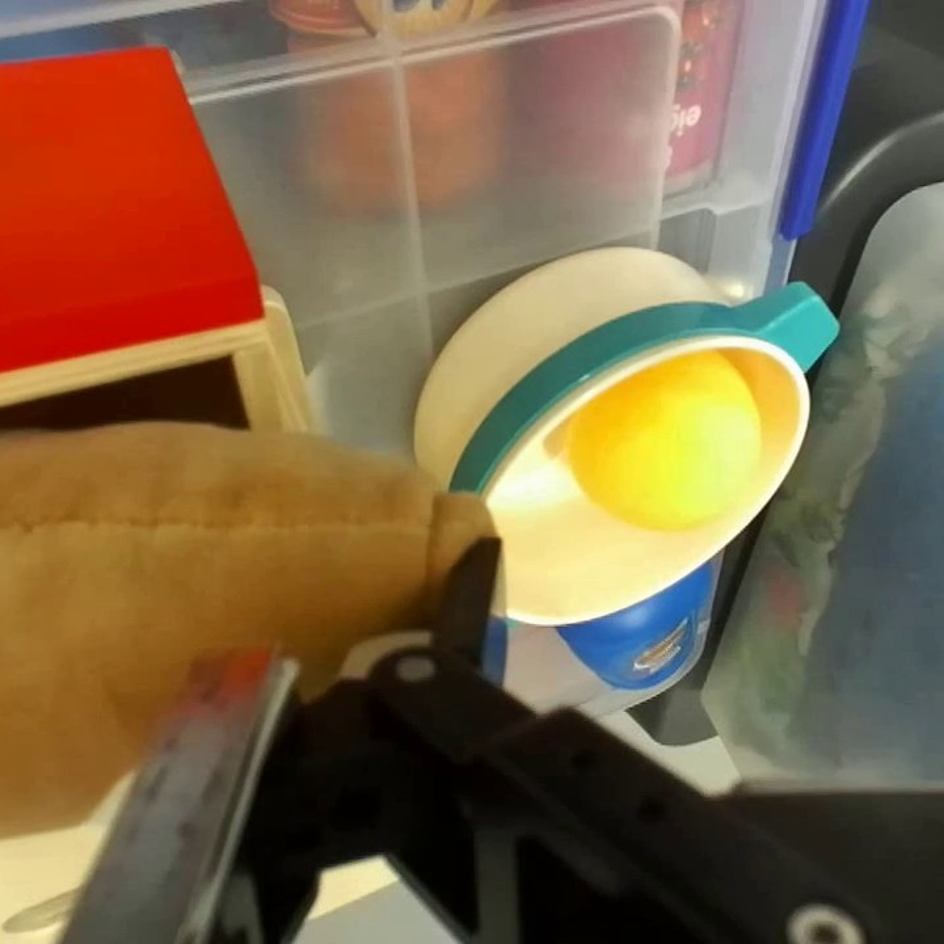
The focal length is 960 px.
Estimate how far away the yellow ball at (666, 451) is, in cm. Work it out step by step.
Actual size ≈ 6.7 cm
Opposite edges: (584, 493), (757, 406)
Size in the image = √((757 − 584)² + (493 − 406)²) = 194 px
Distance = focal length × actual size ÷ size in the image = 960 × 6.7 ÷ 194 = 33.2 cm
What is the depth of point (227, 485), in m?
0.139
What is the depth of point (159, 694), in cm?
13.6
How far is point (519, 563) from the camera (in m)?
0.342
